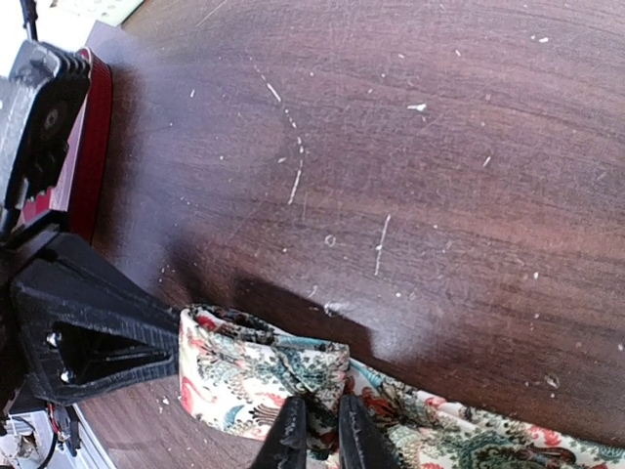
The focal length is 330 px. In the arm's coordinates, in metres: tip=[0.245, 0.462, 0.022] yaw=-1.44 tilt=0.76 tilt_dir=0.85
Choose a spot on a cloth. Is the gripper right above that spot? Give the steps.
Cloth: pixel (241, 365)
Where the gripper would land: (322, 410)
Offset right in the image ≈ -0.019 m
Offset up in the image ≈ 0.015 m
Image right, in the arm's axes = (cos(yaw), sin(yaw)) = (cos(-1.44), sin(-1.44)) = (0.130, -0.991)
Image up, in the arm's axes = (-sin(yaw), cos(yaw)) = (0.991, 0.130)
Move = offset right * image right + offset up * image up = -0.019 * (0.130, -0.991) + 0.015 * (0.991, 0.130) = (0.012, 0.021) m
Target = tip + move = (0.245, 0.462) + (0.012, 0.021) = (0.257, 0.483) m
Distance to move = sqrt(0.012^2 + 0.021^2) = 0.024 m
Lined up (within 0.02 m)? 0.024 >= 0.02, so no
